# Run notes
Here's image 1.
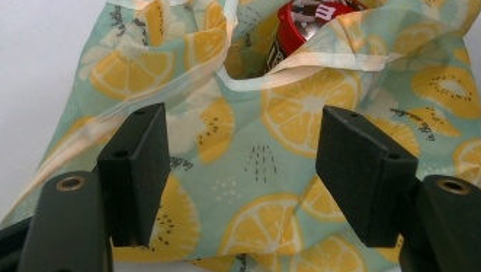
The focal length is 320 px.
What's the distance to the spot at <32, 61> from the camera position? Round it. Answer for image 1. Roughly 21 centimeters
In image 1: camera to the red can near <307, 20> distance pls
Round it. Roughly 18 centimeters
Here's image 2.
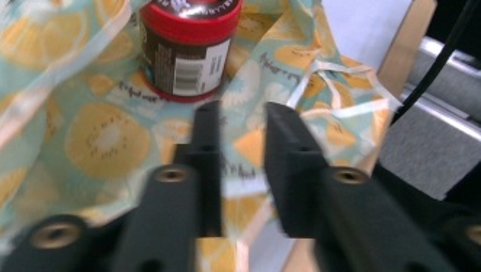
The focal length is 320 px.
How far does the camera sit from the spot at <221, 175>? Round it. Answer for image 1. Roughly 14 centimeters
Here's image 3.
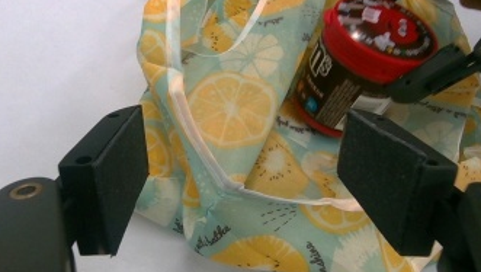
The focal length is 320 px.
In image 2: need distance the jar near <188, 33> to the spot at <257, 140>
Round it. Roughly 7 centimeters
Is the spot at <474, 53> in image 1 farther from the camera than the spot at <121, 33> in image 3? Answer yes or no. Yes
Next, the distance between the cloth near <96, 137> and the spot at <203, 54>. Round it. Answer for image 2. Roughly 8 centimeters
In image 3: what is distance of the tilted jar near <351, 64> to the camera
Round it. Roughly 18 centimeters
